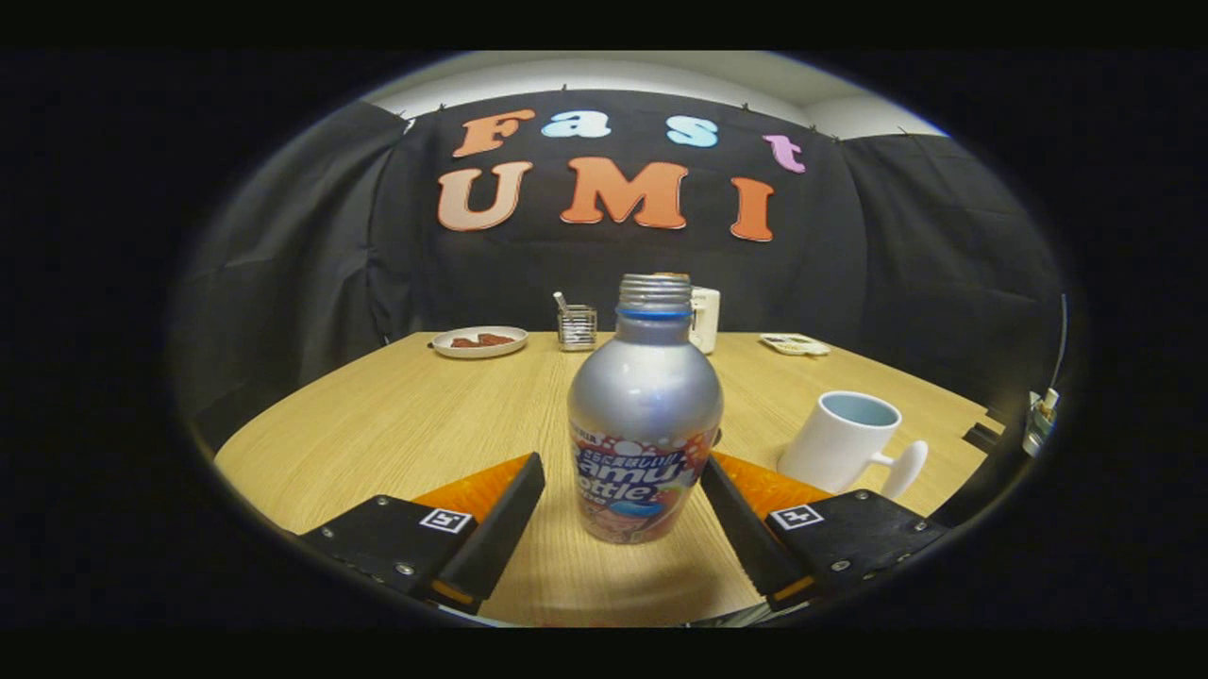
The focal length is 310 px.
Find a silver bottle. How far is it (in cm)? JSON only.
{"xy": [645, 415], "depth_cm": 9.8}
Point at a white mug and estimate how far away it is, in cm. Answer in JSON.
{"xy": [843, 440], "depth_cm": 13.5}
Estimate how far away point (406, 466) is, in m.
0.194
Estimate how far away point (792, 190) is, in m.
0.621
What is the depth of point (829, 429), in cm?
14.5
